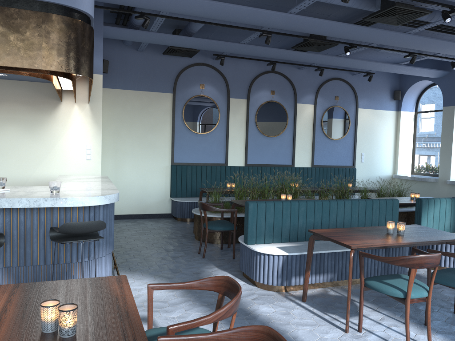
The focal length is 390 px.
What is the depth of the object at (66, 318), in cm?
166.2
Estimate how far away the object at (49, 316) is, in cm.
169.9
